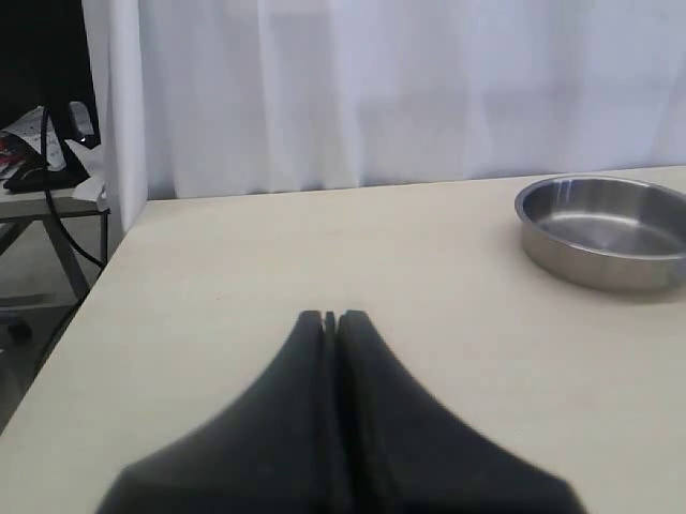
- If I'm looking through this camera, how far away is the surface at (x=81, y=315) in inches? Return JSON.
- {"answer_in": 18.8}
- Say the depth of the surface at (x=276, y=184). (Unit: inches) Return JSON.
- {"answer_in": 27.9}
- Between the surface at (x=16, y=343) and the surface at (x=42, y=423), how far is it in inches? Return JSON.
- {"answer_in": 59.2}
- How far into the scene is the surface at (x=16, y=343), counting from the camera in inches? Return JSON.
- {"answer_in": 64.2}
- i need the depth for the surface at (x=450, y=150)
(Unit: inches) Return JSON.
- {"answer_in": 27.7}
